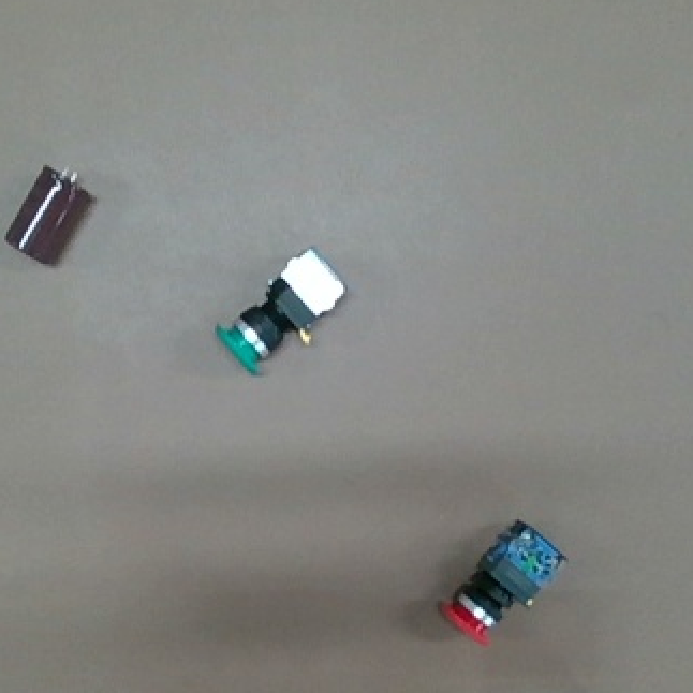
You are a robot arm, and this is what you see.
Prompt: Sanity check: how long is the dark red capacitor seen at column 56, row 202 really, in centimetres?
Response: Approx. 5.4 cm.

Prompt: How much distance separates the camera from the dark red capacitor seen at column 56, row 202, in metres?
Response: Approx. 0.489 m.

